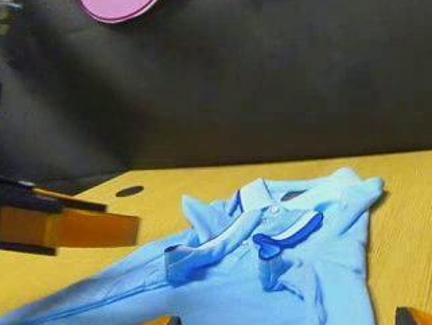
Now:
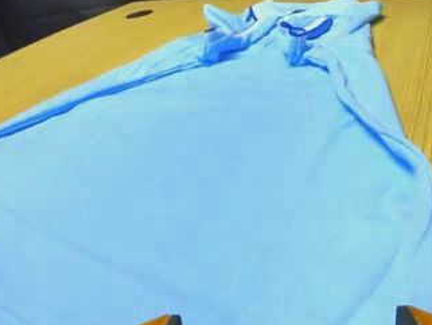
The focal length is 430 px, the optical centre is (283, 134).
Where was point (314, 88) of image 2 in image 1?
out of view
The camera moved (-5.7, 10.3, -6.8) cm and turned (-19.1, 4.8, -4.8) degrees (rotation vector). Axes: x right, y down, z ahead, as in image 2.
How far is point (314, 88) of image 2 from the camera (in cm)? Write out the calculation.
Same point in image 1: out of view, so can't triangulate
Estimated depth ≈ 36.6 cm
